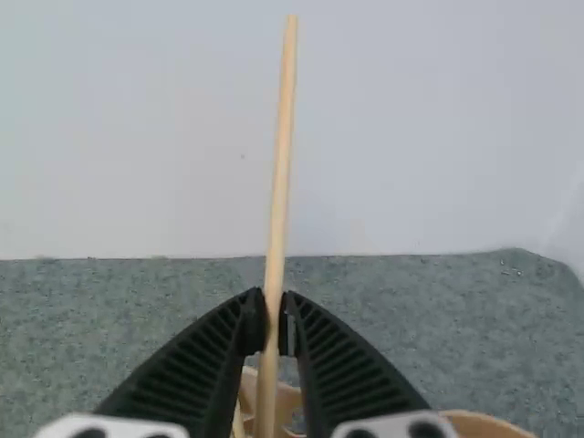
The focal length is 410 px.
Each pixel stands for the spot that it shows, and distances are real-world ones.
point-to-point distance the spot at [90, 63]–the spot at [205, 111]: 102 mm
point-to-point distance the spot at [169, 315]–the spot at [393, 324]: 223 mm
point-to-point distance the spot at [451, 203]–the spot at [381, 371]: 449 mm
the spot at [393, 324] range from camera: 422 mm
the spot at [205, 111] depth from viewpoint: 390 mm
